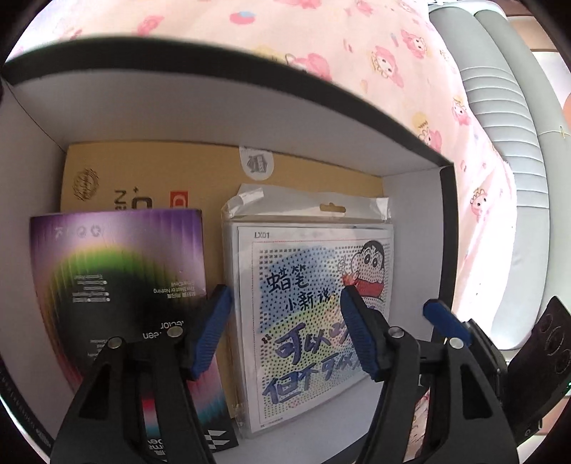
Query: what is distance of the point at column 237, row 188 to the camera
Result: 139 millimeters
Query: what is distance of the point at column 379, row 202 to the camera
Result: 219 millimeters
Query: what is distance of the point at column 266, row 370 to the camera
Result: 142 millimeters
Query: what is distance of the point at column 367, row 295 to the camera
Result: 198 millimeters
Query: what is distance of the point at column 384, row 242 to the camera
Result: 211 millimeters
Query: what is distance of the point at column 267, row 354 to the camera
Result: 142 millimeters
